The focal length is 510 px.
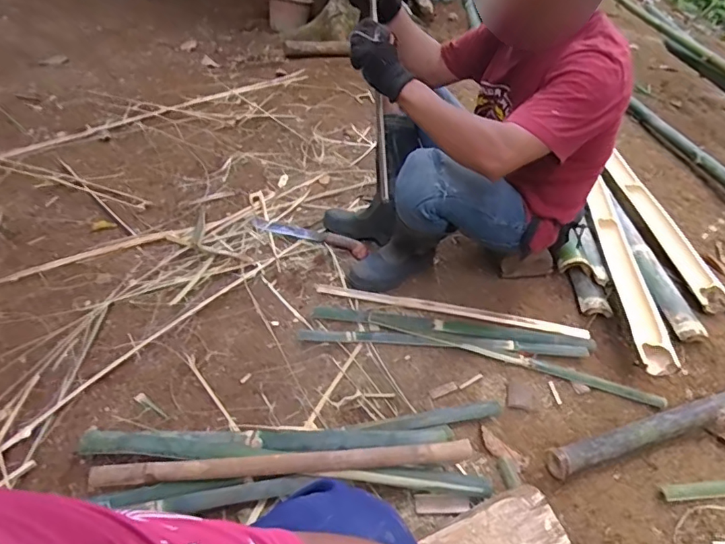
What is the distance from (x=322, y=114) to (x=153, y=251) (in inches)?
40.31

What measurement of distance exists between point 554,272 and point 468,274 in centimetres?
22.7

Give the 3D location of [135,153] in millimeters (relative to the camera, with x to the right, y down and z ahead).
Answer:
(-866, -453, 1939)

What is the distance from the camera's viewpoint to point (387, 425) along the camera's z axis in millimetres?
992

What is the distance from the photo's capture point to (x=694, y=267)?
4.589 ft

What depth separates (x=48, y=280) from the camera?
1.331 m

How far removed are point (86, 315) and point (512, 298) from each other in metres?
1.073

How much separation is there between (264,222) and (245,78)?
1.460 metres

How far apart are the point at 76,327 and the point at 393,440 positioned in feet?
2.623

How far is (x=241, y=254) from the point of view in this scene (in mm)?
1416

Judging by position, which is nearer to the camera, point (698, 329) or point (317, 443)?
point (317, 443)

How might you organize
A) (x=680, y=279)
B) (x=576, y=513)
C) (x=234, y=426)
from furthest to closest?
1. (x=680, y=279)
2. (x=234, y=426)
3. (x=576, y=513)

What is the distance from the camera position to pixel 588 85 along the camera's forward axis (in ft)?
2.869

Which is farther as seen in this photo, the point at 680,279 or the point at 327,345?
the point at 680,279

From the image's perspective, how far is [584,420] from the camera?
1.058 meters

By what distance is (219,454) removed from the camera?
0.932 m

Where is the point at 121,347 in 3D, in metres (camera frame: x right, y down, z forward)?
(-0.555, 0.174, 1.168)

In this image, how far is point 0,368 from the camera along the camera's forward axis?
3.712 ft

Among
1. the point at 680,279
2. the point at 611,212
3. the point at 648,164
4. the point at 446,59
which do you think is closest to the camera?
the point at 446,59

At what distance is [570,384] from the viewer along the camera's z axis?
3.687 feet

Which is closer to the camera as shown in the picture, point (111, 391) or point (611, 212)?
point (111, 391)

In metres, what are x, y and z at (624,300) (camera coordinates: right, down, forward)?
(0.636, 0.070, 1.231)
